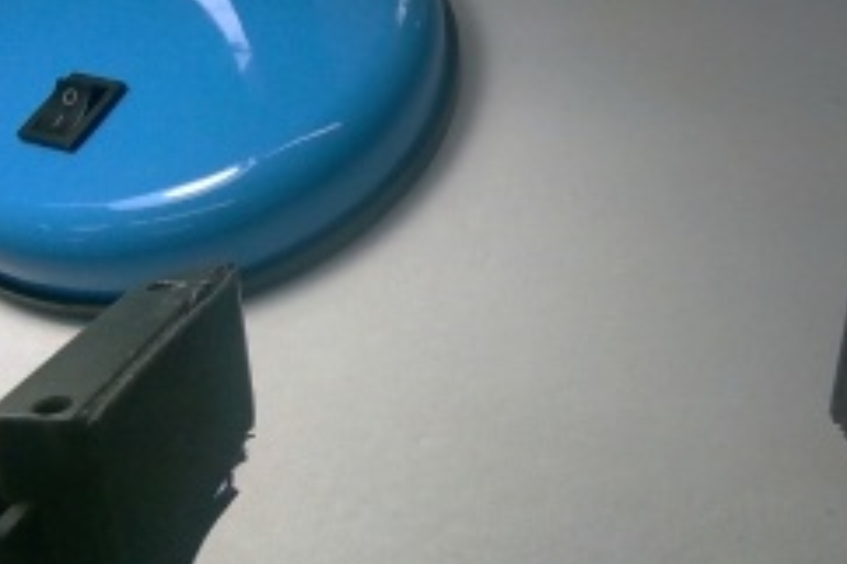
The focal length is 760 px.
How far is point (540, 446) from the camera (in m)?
0.145
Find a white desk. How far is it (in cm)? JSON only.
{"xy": [726, 113], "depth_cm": 18.6}
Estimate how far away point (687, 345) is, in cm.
15.4
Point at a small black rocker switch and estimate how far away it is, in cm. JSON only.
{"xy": [71, 110], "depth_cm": 16.8}
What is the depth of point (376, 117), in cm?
16.9
